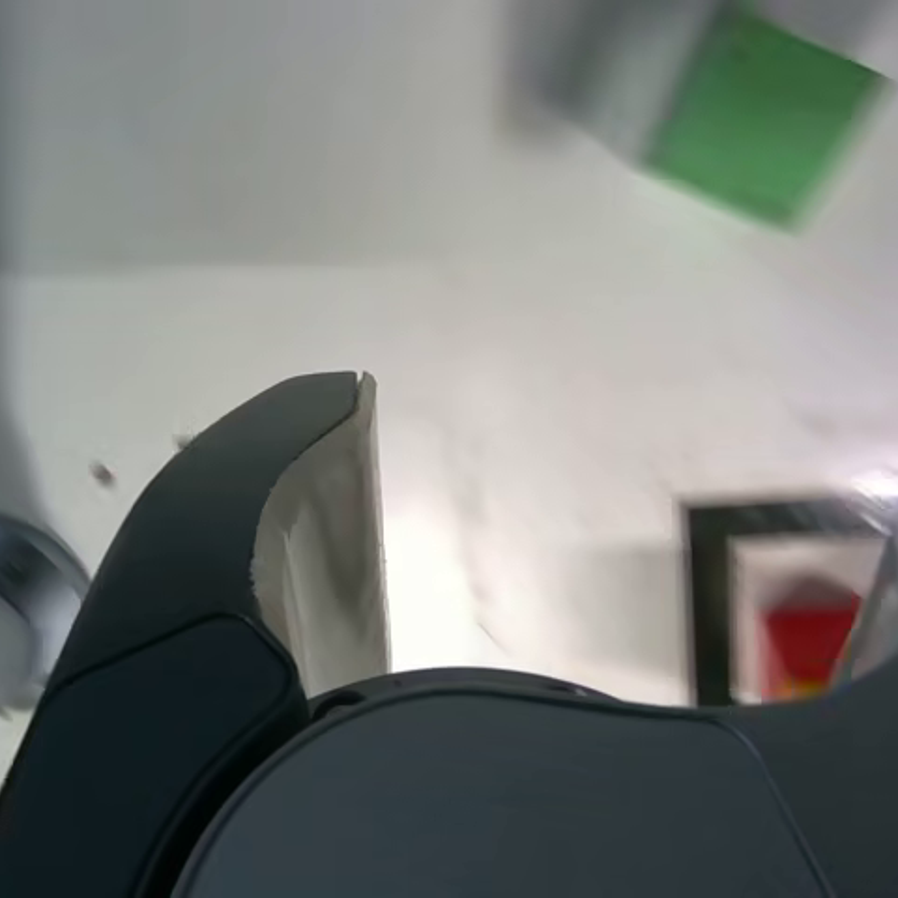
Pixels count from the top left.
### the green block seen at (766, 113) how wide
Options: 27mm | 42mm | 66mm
42mm

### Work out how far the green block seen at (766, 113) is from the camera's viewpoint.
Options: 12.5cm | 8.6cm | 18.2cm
18.2cm

